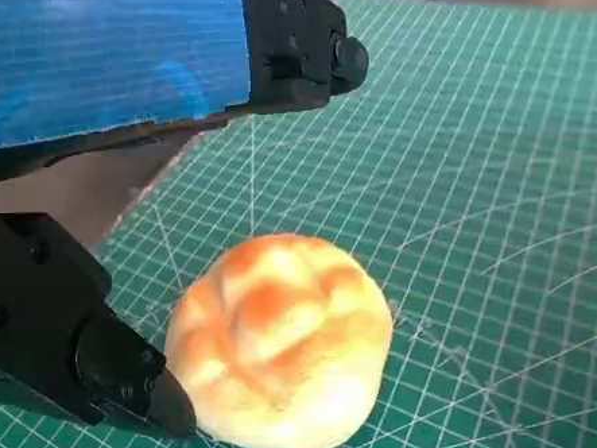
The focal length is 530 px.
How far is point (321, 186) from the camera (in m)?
0.269
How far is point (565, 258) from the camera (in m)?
0.214
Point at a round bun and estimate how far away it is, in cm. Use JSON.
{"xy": [276, 344], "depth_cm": 16.3}
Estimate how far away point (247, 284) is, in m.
0.177
